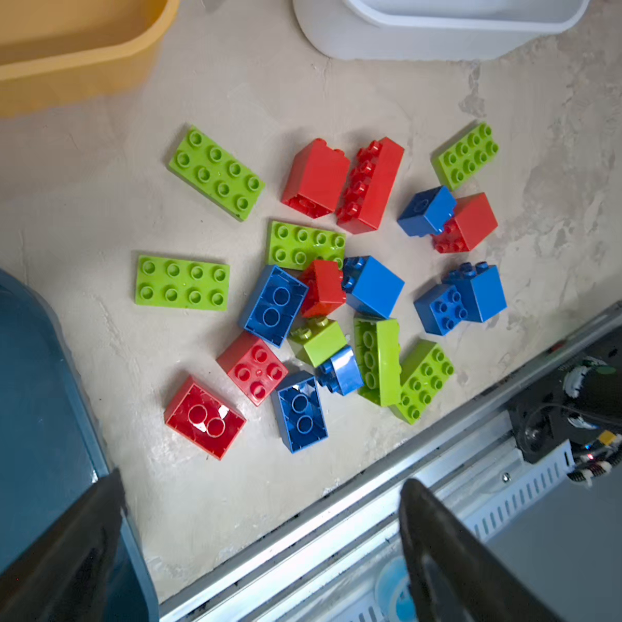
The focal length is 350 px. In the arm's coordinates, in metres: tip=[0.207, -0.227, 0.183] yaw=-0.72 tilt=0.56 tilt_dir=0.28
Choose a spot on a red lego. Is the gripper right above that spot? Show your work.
Red lego: at (198, 415)
Going straight down, the gripper lands at: (195, 378)
Error right in the image ~ 0.002 m
Error up in the image ~ -0.025 m
Image right, in the arm's axes = (cos(yaw), sin(yaw)) = (cos(-0.72), sin(-0.72)) = (0.752, -0.659)
Image up, in the arm's axes = (-sin(yaw), cos(yaw)) = (0.659, 0.752)
Move = error right * image right + error up * image up = 0.002 * (0.752, -0.659) + (-0.025) * (0.659, 0.752) = (-0.015, -0.020) m
Goal = tip + move = (0.207, -0.227) + (-0.015, -0.020) = (0.192, -0.247) m
Distance to move = sqrt((-0.015)**2 + (-0.020)**2) = 0.025 m
Lined up (within 0.02 m)? 0.025 >= 0.02, so no
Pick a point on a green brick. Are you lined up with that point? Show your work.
Green brick: at (202, 163)
Going straight down, the gripper lands at: (195, 378)
Error right in the image ~ 0.006 m
Error up in the image ~ 0.141 m
Image right, in the arm's axes = (cos(yaw), sin(yaw)) = (cos(-0.72), sin(-0.72)) = (0.752, -0.659)
Image up, in the arm's axes = (-sin(yaw), cos(yaw)) = (0.659, 0.752)
Move = error right * image right + error up * image up = 0.006 * (0.752, -0.659) + 0.141 * (0.659, 0.752) = (0.097, 0.102) m
Goal = tip + move = (0.207, -0.227) + (0.097, 0.102) = (0.304, -0.125) m
Distance to move = sqrt(0.097**2 + 0.102**2) = 0.141 m
Lined up (within 0.02 m)? 0.141 >= 0.02, so no
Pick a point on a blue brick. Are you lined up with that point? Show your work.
Blue brick: at (274, 303)
Going straight down, the gripper lands at: (195, 378)
Error right in the image ~ 0.056 m
Error up in the image ~ 0.048 m
Image right, in the arm's axes = (cos(yaw), sin(yaw)) = (cos(-0.72), sin(-0.72)) = (0.752, -0.659)
Image up, in the arm's axes = (-sin(yaw), cos(yaw)) = (0.659, 0.752)
Move = error right * image right + error up * image up = 0.056 * (0.752, -0.659) + 0.048 * (0.659, 0.752) = (0.074, -0.001) m
Goal = tip + move = (0.207, -0.227) + (0.074, -0.001) = (0.281, -0.228) m
Distance to move = sqrt(0.074**2 + (-0.001)**2) = 0.074 m
Lined up (within 0.02 m)? 0.074 >= 0.02, so no
